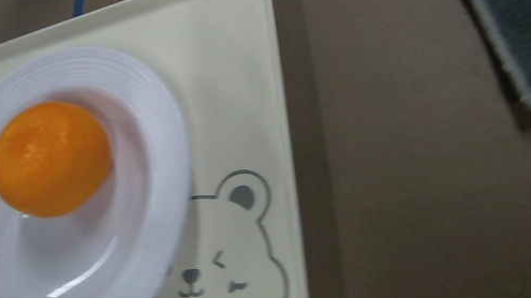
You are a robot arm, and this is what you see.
### Would the orange seen at (50, 161) be too wide to fit between fingers spread 200 mm apart? Return a boolean.
false

### Toward the orange seen at (50, 161) in the image: is the white round plate seen at (0, 271) moved up or down?
up

